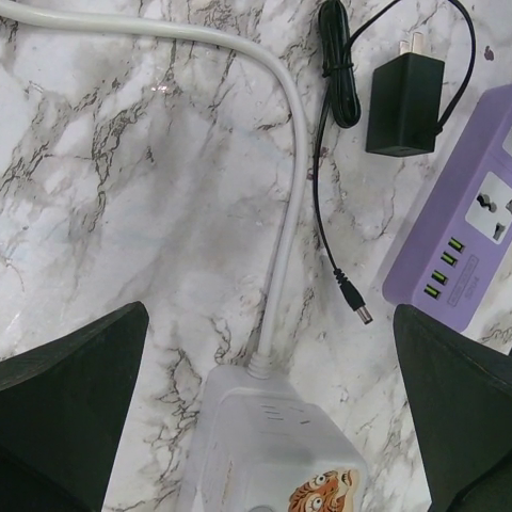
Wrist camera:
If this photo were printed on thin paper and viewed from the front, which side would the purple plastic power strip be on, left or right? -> right
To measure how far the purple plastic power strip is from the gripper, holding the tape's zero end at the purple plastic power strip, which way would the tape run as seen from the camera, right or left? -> left
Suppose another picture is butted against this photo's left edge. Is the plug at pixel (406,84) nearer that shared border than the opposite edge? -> no
